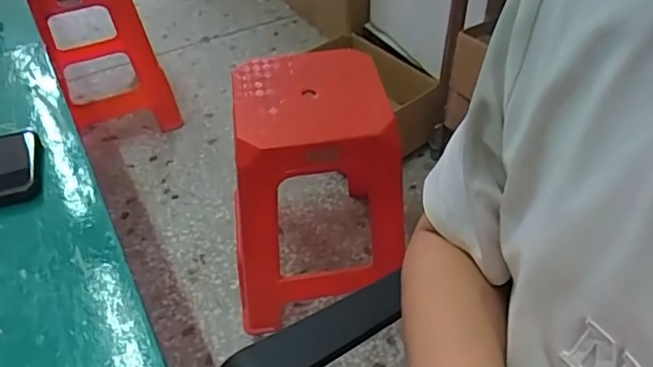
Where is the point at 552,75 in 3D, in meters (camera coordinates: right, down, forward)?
(0.108, -0.052, 0.262)

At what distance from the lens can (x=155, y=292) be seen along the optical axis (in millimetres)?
1244

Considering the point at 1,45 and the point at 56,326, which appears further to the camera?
the point at 1,45

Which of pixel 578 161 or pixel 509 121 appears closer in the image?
pixel 578 161

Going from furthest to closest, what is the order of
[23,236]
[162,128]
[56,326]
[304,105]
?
[162,128] → [304,105] → [23,236] → [56,326]

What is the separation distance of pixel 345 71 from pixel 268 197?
11.35 inches

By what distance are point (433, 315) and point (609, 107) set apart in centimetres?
19.4

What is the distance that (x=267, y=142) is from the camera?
87.8cm

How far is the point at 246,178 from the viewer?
897 mm

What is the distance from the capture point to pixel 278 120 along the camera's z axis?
3.015 ft

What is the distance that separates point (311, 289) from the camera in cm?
108.3

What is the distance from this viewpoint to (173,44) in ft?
6.839

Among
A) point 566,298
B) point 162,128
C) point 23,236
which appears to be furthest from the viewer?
point 162,128

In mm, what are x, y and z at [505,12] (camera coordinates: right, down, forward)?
(93, -89, 286)

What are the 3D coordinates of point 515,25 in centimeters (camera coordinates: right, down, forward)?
(9.6, -8.0, 27.9)

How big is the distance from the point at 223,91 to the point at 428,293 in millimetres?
1522

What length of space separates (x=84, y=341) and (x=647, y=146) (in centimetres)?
31.5

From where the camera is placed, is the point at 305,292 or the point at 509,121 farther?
the point at 305,292

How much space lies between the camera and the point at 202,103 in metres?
1.755

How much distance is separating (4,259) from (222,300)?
2.898 feet

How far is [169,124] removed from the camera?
5.742 feet

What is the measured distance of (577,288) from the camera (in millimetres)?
265

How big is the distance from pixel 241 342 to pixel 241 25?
1.362m
